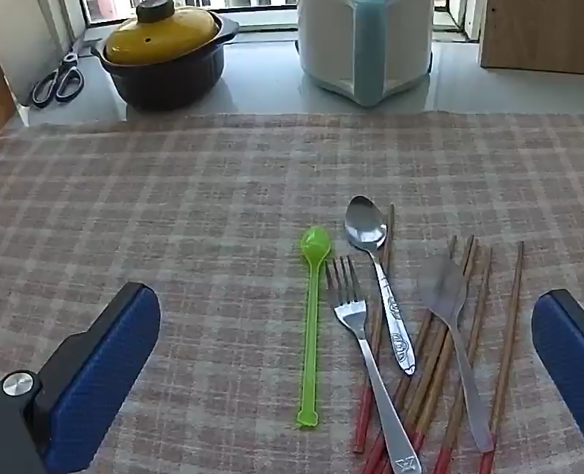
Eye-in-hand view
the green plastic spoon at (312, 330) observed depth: 32.7 centimeters.
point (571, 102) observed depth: 48.2 centimeters.
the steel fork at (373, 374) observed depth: 29.3 centimeters.
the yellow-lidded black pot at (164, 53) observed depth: 46.8 centimeters.
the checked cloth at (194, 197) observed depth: 42.4 centimeters.
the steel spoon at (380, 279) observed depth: 34.3 centimeters.
